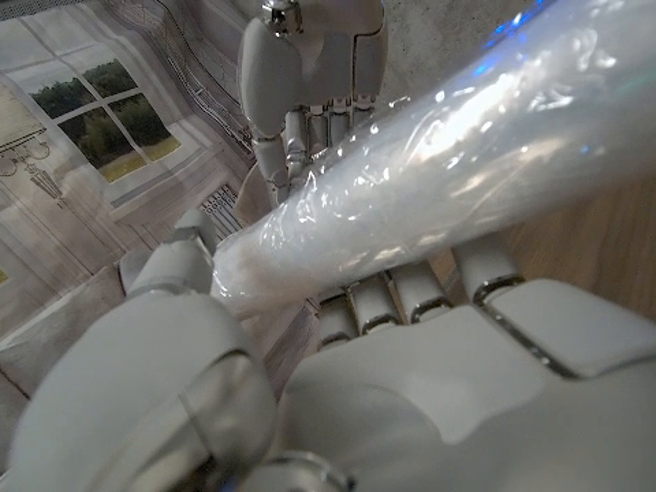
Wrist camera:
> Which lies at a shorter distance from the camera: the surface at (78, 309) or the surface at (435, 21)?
The surface at (78, 309).
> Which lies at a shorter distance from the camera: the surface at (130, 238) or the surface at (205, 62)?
The surface at (130, 238).
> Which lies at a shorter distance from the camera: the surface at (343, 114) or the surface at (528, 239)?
The surface at (343, 114).
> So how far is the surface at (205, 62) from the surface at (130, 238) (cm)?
46.3 centimetres.
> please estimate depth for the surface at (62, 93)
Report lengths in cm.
55.6 centimetres.
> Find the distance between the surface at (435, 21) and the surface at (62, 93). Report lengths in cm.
70.3 centimetres.
